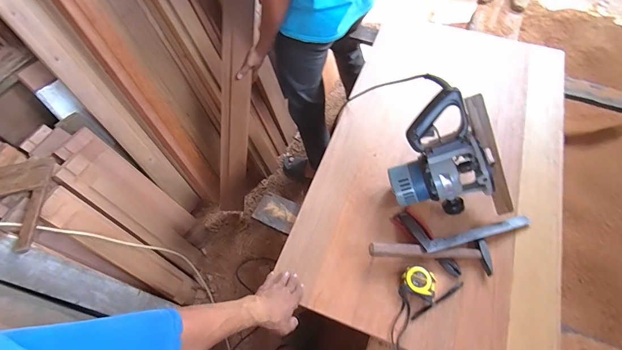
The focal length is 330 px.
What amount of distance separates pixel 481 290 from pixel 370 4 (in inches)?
34.14

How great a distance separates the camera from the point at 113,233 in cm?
111.2

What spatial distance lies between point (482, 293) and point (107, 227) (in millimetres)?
1133

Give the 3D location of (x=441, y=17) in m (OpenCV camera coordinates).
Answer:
(0.883, -1.071, 2.209)

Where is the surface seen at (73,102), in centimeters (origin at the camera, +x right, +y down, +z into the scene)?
(-88.3, -26.8, 120.9)

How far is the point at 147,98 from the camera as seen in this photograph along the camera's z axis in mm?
1272

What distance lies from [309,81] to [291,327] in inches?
33.96

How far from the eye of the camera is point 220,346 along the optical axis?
1.21m

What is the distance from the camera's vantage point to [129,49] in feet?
3.83

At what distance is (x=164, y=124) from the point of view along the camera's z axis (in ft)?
4.45

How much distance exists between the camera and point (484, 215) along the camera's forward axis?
2.652 ft

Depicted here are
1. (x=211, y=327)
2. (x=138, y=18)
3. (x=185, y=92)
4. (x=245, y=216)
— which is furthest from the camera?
(x=245, y=216)

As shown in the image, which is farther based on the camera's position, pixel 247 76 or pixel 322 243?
pixel 247 76

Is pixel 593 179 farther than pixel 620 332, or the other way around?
pixel 593 179

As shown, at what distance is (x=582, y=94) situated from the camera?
41.21 inches

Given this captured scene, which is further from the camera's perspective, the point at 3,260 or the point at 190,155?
the point at 190,155

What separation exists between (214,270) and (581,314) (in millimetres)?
1257

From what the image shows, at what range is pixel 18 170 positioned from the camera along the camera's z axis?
3.198ft

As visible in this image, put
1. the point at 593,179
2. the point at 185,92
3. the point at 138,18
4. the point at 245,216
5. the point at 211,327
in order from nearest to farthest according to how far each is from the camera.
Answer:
the point at 211,327 → the point at 593,179 → the point at 138,18 → the point at 185,92 → the point at 245,216

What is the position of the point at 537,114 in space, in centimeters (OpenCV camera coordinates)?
(67.3, -17.9, 96.8)

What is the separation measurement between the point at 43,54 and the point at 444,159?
4.151ft

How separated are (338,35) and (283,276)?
74.0 cm

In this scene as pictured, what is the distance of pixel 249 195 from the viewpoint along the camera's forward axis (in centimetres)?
160.0
